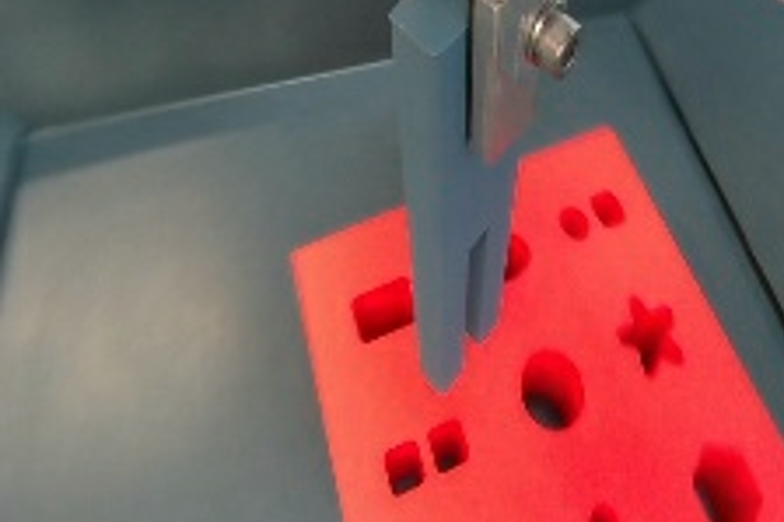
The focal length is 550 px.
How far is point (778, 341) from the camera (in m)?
0.37
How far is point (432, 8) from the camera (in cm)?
12.0
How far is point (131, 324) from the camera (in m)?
0.37
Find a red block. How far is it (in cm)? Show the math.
Location: (603, 474)
Opposite edges: (344, 515), (738, 359)
Apparent span = sqrt((738 - 344)**2 + (515 - 359)**2) = 424 px
Real span ~ 22.8 cm
Distance from the camera = focal length * real span / apparent span = 550 * 22.8 / 424 = 29.6 cm
